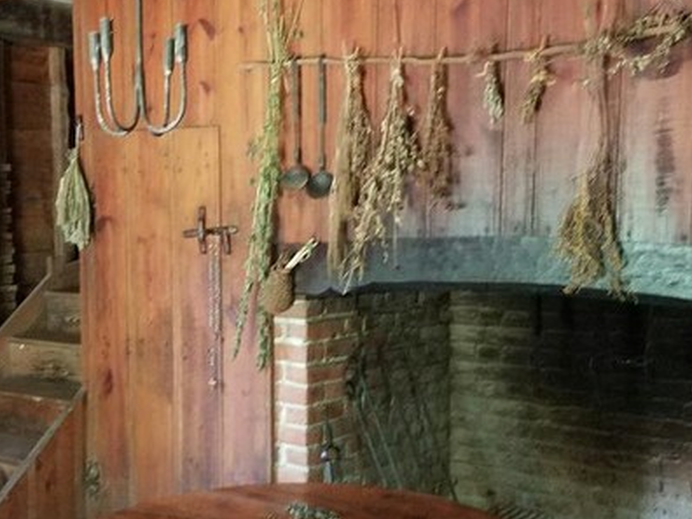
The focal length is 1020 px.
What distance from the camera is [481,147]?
2.88 m

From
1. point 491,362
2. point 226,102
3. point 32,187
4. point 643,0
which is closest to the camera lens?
point 643,0

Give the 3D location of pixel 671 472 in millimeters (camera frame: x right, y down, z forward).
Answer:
(1185, 779, 3772)

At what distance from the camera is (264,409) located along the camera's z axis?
11.1 feet

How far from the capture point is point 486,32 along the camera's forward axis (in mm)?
2852

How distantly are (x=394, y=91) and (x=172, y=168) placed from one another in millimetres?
958

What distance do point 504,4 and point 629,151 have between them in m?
0.54

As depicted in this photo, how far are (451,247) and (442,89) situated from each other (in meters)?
0.44

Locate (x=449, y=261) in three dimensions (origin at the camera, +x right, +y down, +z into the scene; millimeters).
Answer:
(295, 6, 2941)

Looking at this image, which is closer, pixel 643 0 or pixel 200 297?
pixel 643 0

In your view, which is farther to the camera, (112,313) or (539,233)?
(112,313)

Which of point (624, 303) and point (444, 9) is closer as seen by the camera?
point (444, 9)

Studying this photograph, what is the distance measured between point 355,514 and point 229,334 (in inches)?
47.5

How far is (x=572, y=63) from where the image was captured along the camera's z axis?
2.71 meters

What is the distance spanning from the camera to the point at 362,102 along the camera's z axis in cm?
307

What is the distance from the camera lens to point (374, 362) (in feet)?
12.3

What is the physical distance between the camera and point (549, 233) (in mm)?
2757

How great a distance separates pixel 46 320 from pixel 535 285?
2.63 metres

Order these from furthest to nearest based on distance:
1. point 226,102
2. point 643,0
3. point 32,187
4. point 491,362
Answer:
point 32,187, point 491,362, point 226,102, point 643,0

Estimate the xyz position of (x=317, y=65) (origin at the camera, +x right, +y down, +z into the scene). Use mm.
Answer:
(-91, -595, 3163)

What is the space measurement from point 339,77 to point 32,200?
2.53 meters

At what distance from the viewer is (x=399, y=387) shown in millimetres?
3897

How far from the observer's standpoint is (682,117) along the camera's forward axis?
257cm
